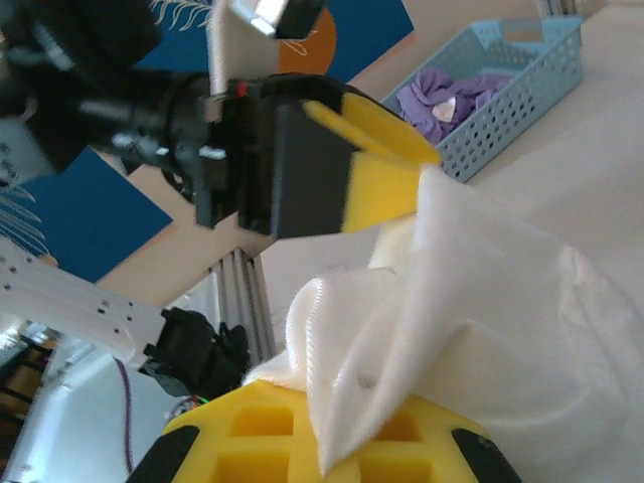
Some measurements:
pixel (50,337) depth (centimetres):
115.6
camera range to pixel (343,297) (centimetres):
8.1
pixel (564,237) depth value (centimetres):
40.9
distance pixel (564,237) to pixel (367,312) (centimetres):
41.0
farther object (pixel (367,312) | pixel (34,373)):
pixel (34,373)
